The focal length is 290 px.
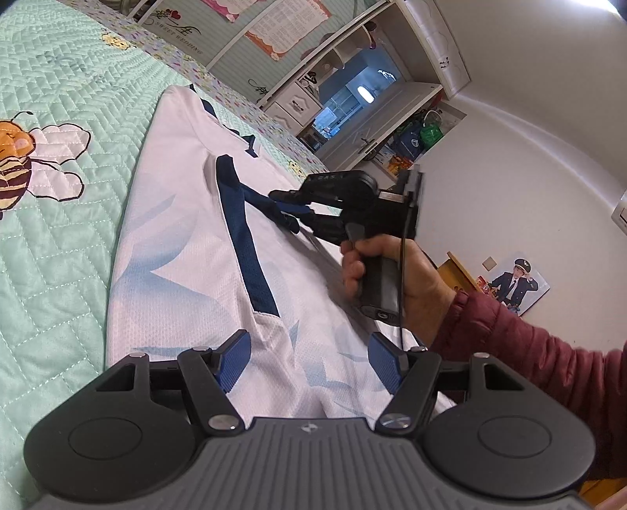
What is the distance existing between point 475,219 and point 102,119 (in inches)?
97.72

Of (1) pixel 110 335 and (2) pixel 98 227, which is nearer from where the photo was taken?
(1) pixel 110 335

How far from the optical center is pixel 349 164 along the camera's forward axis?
2.773m

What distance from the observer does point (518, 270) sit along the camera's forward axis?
5.714 ft

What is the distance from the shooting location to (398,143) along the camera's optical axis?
2.786m

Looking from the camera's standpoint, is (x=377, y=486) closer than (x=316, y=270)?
Yes

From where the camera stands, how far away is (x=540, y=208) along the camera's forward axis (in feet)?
5.682

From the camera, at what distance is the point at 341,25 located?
180.8 cm

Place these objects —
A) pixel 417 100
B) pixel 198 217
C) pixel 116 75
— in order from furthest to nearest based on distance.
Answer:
pixel 417 100 → pixel 116 75 → pixel 198 217

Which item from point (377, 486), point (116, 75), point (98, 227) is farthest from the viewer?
point (116, 75)

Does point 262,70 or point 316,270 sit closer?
point 316,270

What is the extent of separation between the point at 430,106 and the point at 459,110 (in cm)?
33.6

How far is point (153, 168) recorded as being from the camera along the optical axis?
188mm

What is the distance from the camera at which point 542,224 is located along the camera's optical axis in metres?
1.694

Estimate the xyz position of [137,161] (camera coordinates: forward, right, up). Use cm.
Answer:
(18.5, -13.2, 8.0)

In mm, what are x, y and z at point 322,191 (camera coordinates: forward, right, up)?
(336, 16, 87)

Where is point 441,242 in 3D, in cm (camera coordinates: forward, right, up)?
(224.7, 110.6, 19.4)

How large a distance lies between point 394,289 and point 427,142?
2.911m

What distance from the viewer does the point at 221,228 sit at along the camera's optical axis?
21.2 centimetres

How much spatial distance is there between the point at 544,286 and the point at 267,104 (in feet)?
8.539

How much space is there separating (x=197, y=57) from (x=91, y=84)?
2.057m

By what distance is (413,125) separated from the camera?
2684 mm

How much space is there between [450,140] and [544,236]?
1.371 metres
